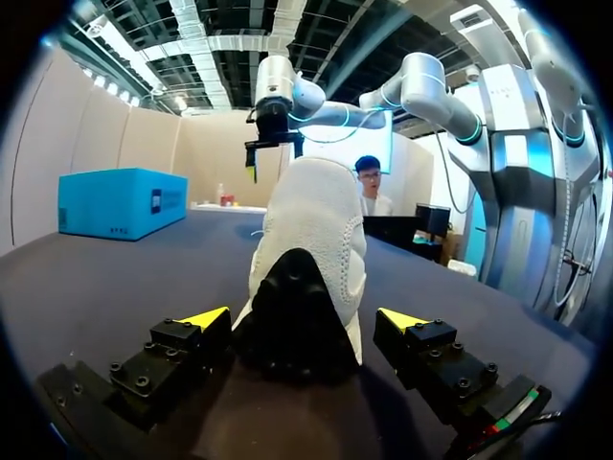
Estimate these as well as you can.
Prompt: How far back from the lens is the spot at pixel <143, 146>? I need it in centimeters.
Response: 161 cm

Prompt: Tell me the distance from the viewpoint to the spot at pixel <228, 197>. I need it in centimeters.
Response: 183 cm

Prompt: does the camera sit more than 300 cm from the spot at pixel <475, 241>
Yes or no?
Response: no

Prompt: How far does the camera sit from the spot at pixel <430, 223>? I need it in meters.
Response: 2.26 m

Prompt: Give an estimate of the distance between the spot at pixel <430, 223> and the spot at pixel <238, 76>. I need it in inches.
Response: 203 in

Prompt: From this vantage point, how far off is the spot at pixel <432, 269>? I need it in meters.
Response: 0.35 m

